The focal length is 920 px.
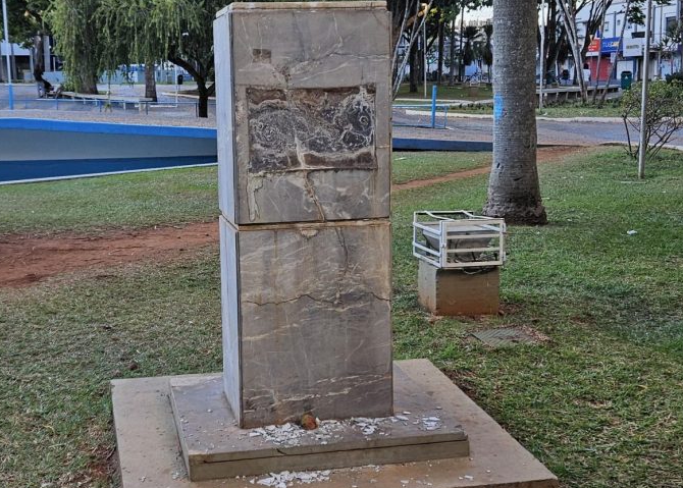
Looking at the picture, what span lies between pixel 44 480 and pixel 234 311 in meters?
1.11

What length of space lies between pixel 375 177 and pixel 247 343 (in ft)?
2.96

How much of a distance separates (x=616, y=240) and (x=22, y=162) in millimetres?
21029

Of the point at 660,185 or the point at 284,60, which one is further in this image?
the point at 660,185

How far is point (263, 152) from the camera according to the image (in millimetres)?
3803

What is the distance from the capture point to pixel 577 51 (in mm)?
35760

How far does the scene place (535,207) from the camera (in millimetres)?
10127

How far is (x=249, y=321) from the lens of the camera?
393 centimetres

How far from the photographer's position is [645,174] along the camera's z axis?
15.0 metres

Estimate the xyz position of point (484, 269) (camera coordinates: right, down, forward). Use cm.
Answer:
(101, 18, 654)

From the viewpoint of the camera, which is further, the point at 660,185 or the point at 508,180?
the point at 660,185

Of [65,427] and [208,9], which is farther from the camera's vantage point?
[208,9]

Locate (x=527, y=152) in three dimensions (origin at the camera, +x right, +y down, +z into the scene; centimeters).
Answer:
(201, -99, 1004)

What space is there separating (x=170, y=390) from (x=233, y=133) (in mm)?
1514

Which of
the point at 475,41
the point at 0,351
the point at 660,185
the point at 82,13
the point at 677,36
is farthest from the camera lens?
the point at 475,41

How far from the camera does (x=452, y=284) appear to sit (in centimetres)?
652

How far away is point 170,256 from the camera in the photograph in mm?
8985

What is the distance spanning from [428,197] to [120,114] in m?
17.1

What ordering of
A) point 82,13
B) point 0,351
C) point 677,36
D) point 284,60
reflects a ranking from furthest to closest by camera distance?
point 677,36 > point 82,13 > point 0,351 > point 284,60

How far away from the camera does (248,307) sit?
3917 mm

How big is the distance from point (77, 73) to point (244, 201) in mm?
25218

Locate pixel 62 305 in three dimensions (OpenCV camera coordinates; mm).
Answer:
(-2154, 473, 7033)

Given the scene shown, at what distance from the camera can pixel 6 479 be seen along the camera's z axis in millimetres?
3962
